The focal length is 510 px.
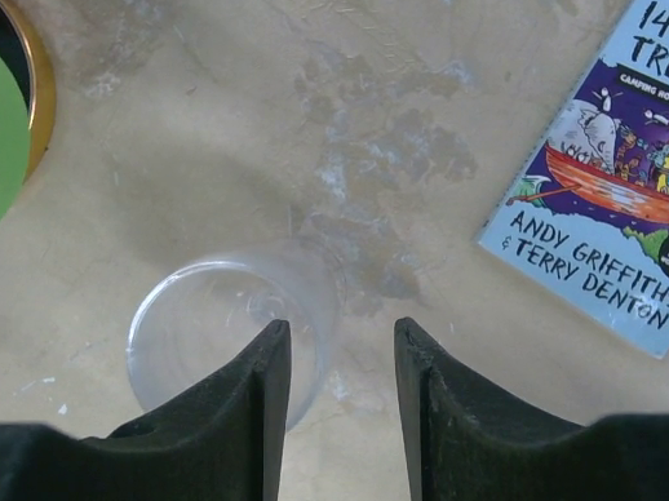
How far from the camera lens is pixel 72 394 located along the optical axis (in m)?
0.334

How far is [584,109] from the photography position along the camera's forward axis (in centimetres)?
29.7

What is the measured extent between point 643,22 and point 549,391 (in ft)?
0.756

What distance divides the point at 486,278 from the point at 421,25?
0.163 m

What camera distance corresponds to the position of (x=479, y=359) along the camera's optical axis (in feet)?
1.059

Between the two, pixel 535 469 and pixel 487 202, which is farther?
pixel 487 202

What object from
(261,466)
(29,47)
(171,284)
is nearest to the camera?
(261,466)

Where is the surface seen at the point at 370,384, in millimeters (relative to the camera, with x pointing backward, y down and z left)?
(-326, 87, -23)

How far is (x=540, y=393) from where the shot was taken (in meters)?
0.322

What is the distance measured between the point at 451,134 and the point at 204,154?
0.512 ft

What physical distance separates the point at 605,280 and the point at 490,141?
0.110 m

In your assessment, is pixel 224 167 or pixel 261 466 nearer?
pixel 261 466

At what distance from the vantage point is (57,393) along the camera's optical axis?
33.5cm

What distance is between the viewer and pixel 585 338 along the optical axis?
1.047ft

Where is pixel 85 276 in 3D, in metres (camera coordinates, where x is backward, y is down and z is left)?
(-0.332, 0.017, 0.162)

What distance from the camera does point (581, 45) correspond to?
1.031ft

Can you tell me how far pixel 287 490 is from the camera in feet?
1.085

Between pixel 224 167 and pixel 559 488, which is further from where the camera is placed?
pixel 224 167

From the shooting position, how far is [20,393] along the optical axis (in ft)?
1.102

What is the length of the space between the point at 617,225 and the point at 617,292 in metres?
0.040

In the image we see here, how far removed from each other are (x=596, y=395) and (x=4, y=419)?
39.3 centimetres

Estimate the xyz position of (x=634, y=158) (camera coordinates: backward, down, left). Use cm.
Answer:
(-29.6, -5.5, -17.8)

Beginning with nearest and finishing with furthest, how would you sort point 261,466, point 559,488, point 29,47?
point 559,488
point 261,466
point 29,47
